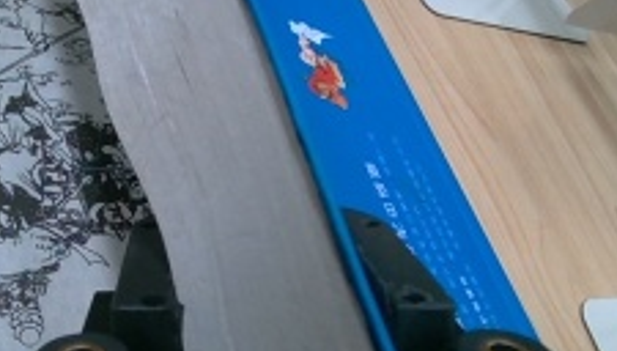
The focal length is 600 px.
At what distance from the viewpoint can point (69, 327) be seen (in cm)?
14.3

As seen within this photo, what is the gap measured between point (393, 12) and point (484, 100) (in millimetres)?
60

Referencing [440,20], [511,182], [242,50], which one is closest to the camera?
[242,50]

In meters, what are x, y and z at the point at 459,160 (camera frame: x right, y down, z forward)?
(0.062, -0.006, 0.267)

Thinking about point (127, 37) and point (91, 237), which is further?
point (91, 237)

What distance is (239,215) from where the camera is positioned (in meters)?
0.089

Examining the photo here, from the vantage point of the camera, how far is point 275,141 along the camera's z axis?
9.4cm

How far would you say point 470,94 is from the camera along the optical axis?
300 mm

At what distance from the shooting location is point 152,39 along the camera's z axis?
11.0 centimetres

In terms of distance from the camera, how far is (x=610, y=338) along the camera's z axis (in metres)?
0.253

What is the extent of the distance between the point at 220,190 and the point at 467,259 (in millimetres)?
99

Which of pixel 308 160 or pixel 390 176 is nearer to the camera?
pixel 308 160

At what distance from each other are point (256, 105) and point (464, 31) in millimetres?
255

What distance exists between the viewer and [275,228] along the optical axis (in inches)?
3.46

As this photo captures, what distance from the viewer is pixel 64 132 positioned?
0.171 meters

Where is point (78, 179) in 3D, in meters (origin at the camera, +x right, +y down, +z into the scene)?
(-0.067, 0.001, 0.165)

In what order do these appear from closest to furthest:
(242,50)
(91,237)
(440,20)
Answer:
(242,50), (91,237), (440,20)

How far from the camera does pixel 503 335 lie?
0.077 metres

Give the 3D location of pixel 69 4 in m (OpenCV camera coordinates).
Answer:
(-0.083, -0.060, 0.200)

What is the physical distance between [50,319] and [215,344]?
8.1cm

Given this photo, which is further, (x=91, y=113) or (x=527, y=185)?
(x=527, y=185)

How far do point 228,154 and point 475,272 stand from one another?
98mm

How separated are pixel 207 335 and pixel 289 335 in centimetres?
1.1
